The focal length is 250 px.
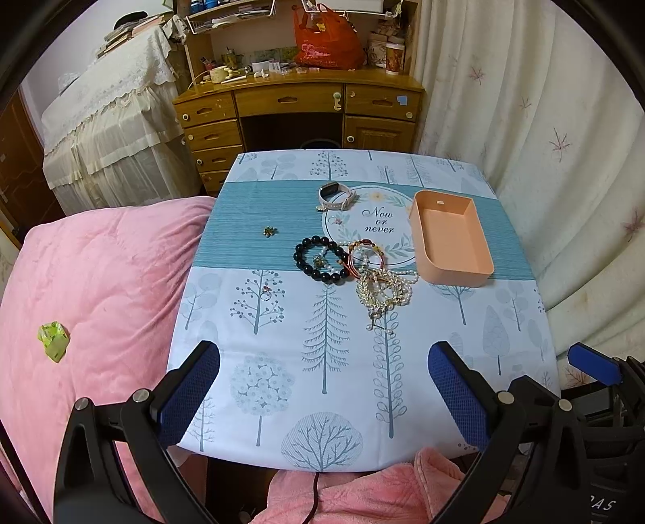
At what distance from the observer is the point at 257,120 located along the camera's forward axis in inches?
44.48

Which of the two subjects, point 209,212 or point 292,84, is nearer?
point 209,212

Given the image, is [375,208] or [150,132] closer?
[375,208]

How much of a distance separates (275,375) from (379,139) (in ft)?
3.658

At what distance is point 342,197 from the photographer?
18.90 inches

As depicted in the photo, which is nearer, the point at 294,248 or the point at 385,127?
the point at 294,248

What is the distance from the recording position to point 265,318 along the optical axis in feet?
1.154

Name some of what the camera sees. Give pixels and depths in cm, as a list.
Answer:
- tree-print tabletop (323, 363): 31.6 cm

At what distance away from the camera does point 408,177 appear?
515 mm

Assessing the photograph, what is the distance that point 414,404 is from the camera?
28.0 centimetres

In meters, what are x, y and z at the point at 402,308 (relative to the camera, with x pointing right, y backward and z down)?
(0.121, -0.354, 0.052)

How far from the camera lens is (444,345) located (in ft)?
0.330

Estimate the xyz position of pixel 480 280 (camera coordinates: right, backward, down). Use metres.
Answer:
(0.261, -0.347, 0.012)

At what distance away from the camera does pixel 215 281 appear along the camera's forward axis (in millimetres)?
387

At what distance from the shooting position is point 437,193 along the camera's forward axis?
1.375ft

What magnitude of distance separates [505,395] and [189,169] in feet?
5.285

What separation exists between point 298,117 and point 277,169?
963 millimetres

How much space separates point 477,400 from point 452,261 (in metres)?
0.376
